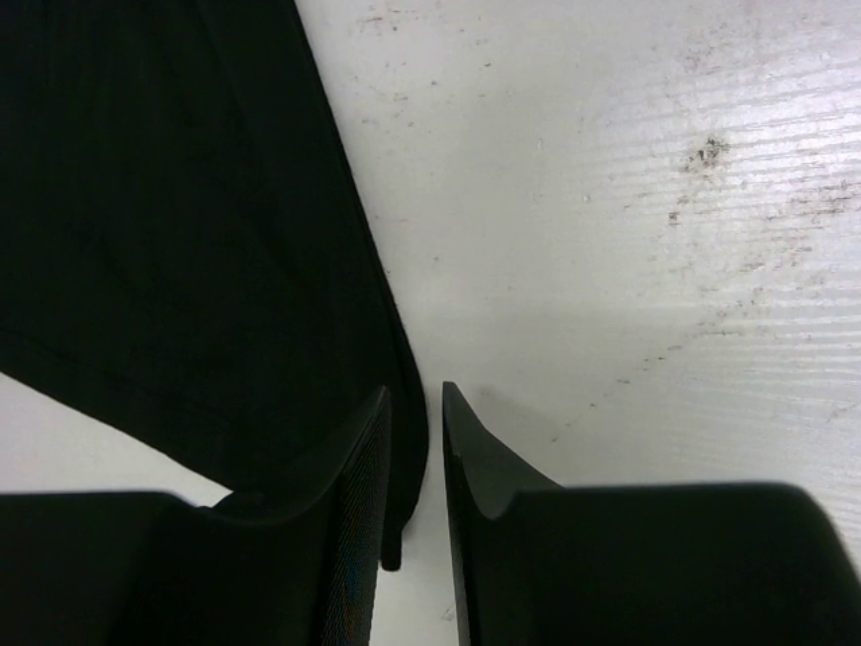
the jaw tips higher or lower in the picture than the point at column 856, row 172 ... Lower.
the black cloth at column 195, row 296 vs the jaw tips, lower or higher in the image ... Higher.
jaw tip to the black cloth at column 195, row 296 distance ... 5.0 inches.
